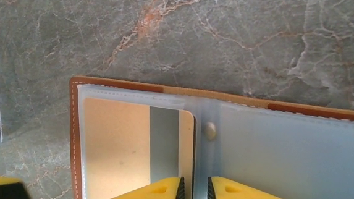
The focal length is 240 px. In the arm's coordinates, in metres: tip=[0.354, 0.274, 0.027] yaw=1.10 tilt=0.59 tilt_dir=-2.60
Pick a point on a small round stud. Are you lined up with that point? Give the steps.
Small round stud: pixel (210, 131)
Spot straight below the gripper: (196, 187)
Offset right in the image ≈ 0.004 m
Offset up in the image ≈ 0.022 m
Image right, in the arm's axes = (cos(yaw), sin(yaw)) = (cos(1.10), sin(1.10)) = (0.454, 0.891)
Image up, in the arm's axes = (-sin(yaw), cos(yaw)) = (-0.891, 0.454)
Move = offset right × image right + offset up × image up = 0.004 × (0.454, 0.891) + 0.022 × (-0.891, 0.454) = (-0.018, 0.014) m
New position = tip + move = (0.354, 0.274) + (-0.018, 0.014) = (0.336, 0.288) m
Distance to move = √((-0.018)² + 0.014²) = 0.023 m
Lined up (within 0.02 m)? 0.023 ≥ 0.02, so no
